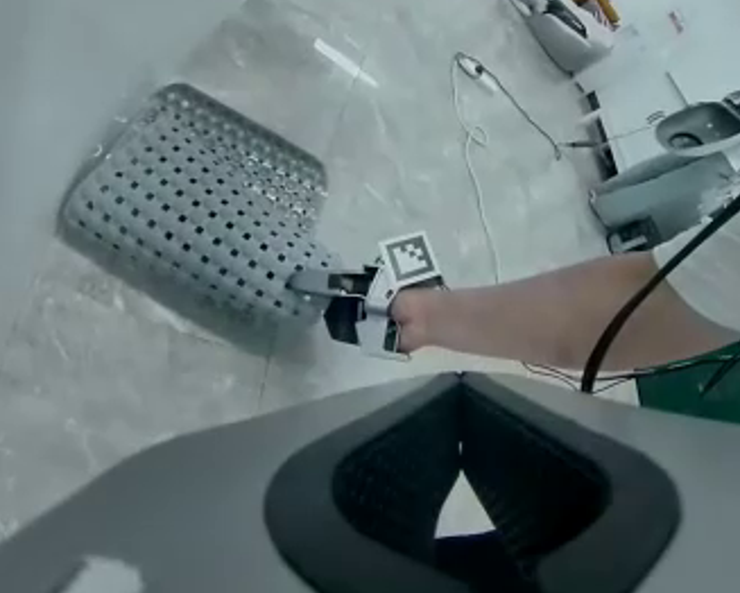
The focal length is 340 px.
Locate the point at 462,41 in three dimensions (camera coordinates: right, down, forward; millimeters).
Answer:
(357, -1106, 1179)

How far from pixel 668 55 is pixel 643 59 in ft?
0.757

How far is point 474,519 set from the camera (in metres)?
0.730

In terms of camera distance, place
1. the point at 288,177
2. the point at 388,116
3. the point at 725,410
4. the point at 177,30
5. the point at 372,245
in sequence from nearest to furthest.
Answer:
the point at 177,30 < the point at 288,177 < the point at 372,245 < the point at 388,116 < the point at 725,410

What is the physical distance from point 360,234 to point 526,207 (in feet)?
2.466

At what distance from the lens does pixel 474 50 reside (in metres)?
1.227

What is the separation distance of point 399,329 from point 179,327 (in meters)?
0.322

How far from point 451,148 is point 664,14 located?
9.653 feet

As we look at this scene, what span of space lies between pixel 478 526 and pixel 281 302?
26.54 inches

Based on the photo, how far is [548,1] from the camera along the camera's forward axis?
1.869 meters

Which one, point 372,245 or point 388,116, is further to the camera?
point 388,116

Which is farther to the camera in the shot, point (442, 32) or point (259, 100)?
point (442, 32)

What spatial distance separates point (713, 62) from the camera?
132.9 cm

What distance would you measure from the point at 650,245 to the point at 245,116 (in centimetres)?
203.4

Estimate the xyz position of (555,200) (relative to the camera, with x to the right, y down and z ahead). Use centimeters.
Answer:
(80.7, -40.4, 129.9)

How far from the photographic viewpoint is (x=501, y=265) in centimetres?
95.8

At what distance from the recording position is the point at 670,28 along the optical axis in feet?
5.002

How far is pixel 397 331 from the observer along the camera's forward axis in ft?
1.385

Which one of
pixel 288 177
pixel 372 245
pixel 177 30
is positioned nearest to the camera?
pixel 177 30

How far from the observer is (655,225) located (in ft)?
4.704

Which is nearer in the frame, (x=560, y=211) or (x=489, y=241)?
(x=489, y=241)

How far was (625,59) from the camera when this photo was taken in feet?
6.330

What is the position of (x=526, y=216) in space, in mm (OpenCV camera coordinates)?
(558, -279, 1115)
